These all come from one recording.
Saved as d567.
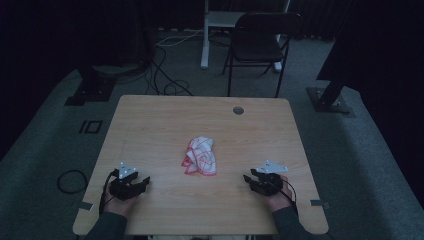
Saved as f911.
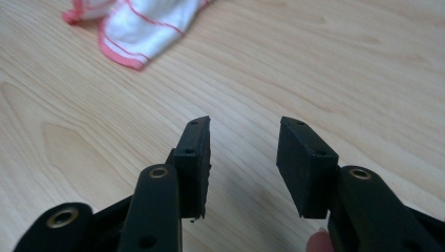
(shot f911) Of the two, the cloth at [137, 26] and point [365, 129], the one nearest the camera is point [365, 129].
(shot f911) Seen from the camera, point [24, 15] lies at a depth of 8.8 inches.
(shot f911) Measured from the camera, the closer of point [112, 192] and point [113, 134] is point [112, 192].
